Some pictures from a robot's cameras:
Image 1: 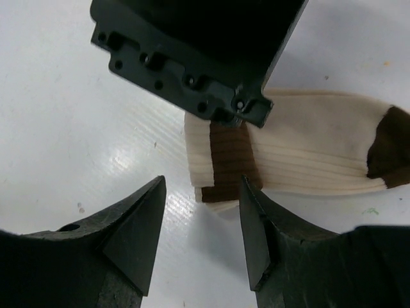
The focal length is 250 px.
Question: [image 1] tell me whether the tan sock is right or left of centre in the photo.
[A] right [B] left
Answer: A

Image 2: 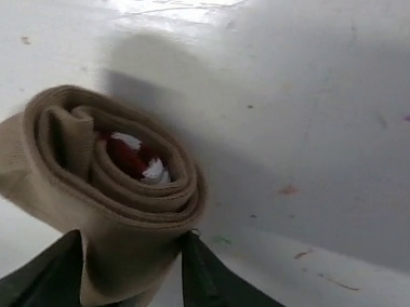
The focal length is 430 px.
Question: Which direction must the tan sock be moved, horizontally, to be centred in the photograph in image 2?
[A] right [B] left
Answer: A

